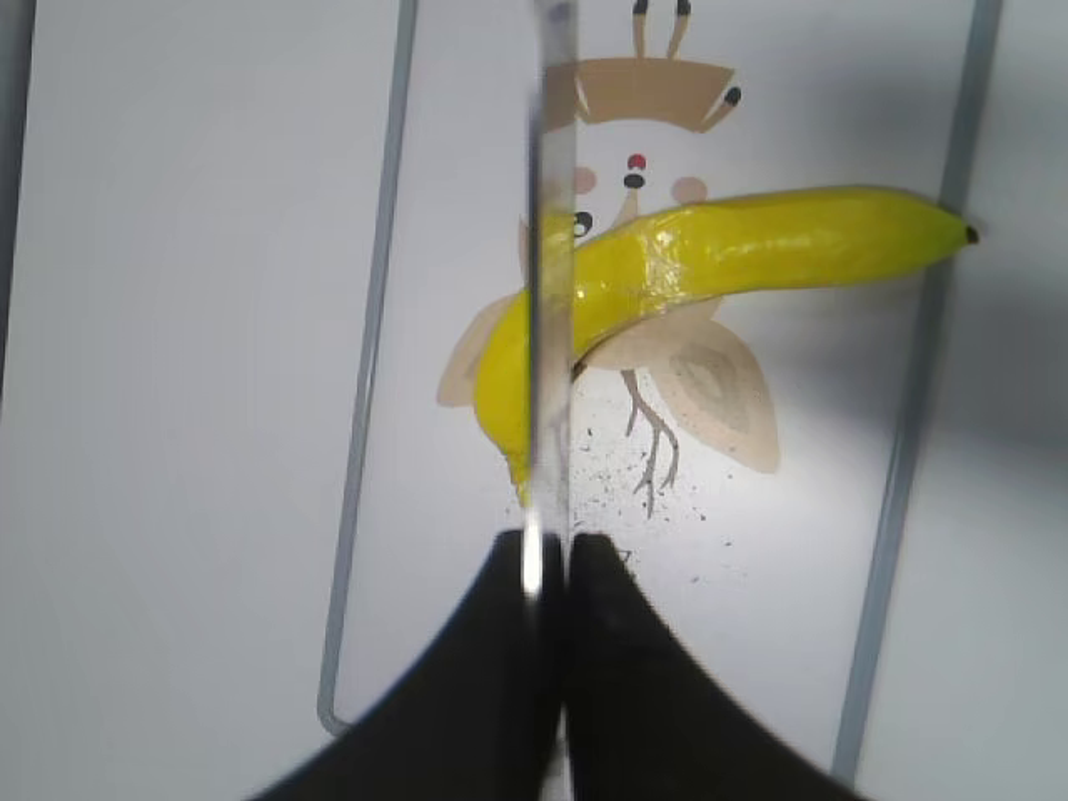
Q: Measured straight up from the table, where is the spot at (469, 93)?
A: Its height is 0 mm.
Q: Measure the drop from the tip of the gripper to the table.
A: I'd estimate 207 mm.
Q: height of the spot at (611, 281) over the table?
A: It's 33 mm up.
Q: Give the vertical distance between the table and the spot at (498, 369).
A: Its height is 33 mm.
